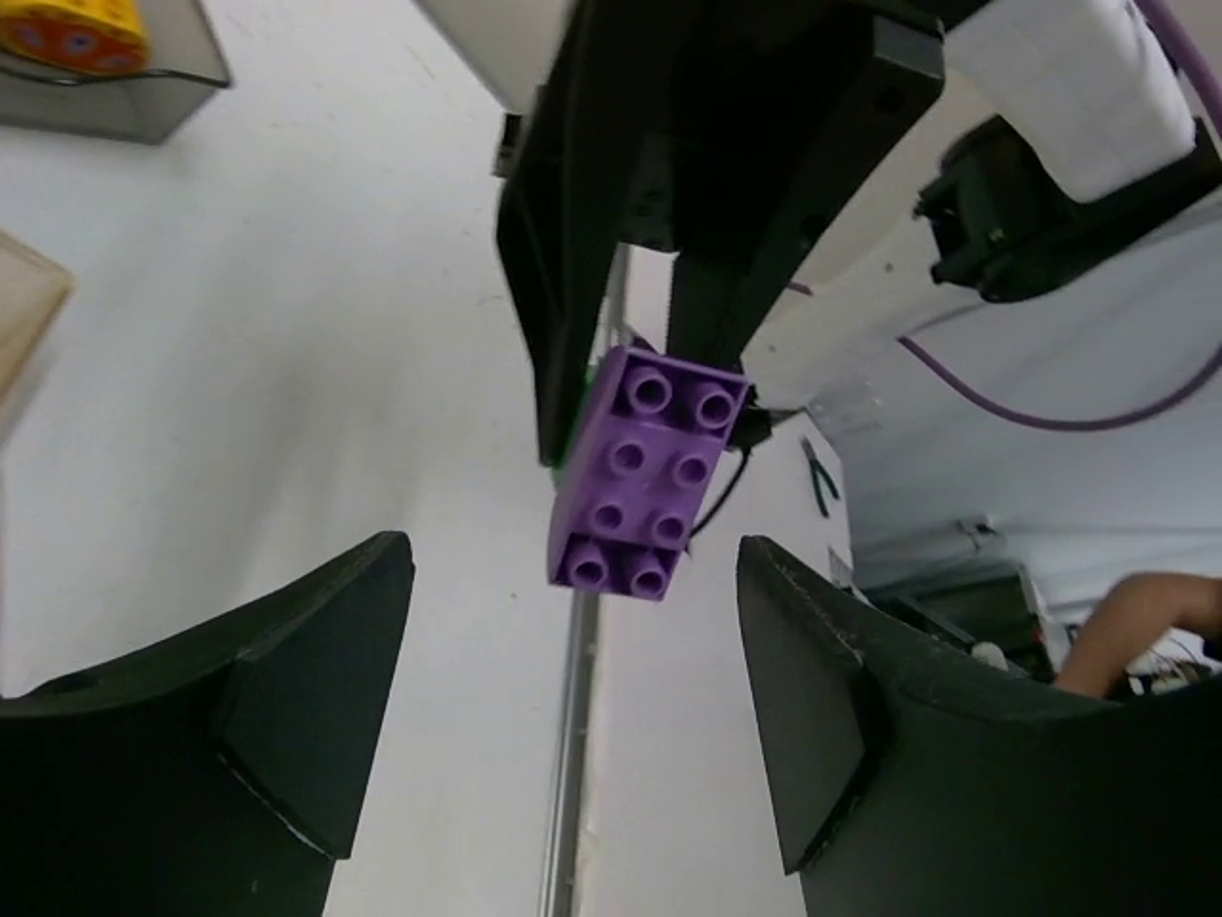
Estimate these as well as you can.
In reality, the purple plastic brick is 1.3in wide.
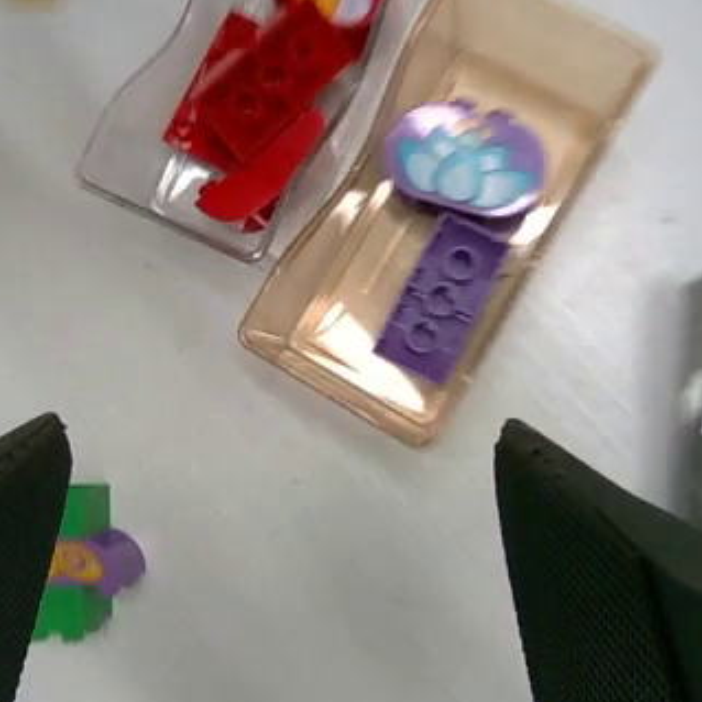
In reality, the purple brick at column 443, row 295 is 1.2in wide.
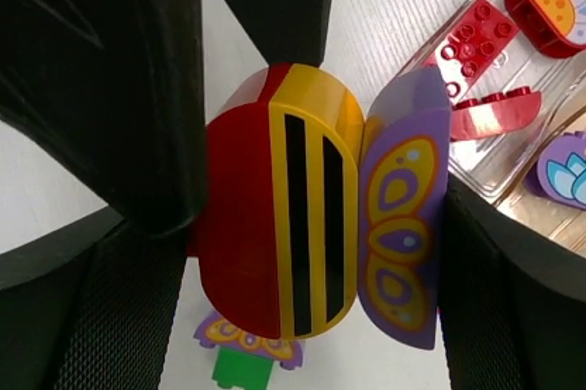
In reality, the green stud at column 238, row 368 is 0.7in wide.
